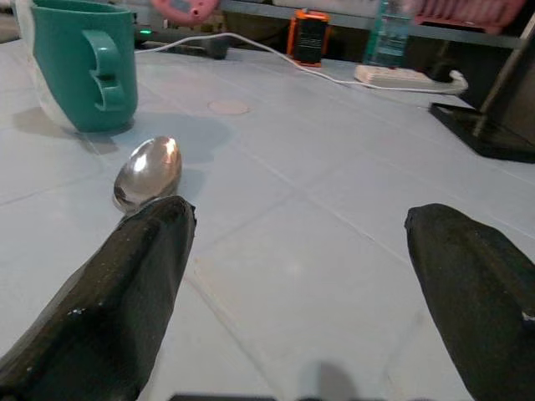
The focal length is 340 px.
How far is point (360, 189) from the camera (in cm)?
27.0
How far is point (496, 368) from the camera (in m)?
0.063
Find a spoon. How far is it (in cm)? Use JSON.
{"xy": [149, 175], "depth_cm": 21.3}
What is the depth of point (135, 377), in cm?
6.6
